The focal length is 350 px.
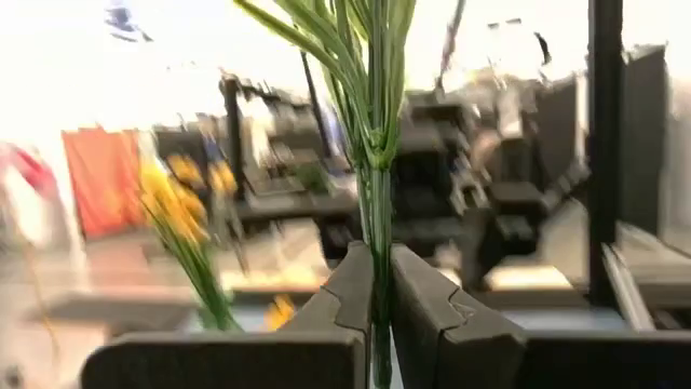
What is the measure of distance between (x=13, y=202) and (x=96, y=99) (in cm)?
147.4

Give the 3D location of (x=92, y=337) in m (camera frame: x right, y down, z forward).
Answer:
(-1.794, 0.978, 2.420)

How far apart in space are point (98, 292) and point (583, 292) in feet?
12.762

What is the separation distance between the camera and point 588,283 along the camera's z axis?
23.11 inches

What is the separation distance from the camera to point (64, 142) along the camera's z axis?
4082mm

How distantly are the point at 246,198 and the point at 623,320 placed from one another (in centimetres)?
94.1

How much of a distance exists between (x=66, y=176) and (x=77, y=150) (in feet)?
1.091

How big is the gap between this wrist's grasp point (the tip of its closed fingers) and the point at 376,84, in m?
0.057

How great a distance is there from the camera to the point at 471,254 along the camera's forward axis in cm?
28.2

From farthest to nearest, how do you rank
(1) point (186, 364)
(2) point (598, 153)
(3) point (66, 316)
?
(3) point (66, 316) > (2) point (598, 153) > (1) point (186, 364)

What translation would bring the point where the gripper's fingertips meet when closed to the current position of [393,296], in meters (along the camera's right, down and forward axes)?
(0.001, 0.005, -0.023)

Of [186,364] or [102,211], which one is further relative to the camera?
[102,211]

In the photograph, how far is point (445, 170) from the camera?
302 millimetres

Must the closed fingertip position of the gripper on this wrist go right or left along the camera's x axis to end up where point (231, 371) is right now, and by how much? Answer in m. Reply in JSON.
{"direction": "left", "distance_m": 0.022}

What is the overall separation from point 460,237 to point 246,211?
882 mm

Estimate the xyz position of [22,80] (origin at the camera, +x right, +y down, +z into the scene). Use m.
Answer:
(-3.583, -1.288, 3.802)

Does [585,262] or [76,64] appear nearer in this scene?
[585,262]

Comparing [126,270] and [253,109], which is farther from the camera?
[126,270]

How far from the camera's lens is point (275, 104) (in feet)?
3.936

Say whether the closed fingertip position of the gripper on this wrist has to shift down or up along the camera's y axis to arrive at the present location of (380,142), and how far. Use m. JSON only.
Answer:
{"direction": "up", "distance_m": 0.038}

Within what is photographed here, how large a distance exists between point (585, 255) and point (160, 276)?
3815 millimetres

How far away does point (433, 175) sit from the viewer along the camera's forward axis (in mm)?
305

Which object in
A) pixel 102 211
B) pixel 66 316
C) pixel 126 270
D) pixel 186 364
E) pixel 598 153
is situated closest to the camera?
pixel 186 364

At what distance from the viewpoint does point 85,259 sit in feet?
14.256

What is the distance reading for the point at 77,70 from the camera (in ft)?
12.571

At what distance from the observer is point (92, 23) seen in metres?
3.718

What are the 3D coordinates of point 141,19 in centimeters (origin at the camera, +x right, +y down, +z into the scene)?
(-218.8, -188.3, 366.3)
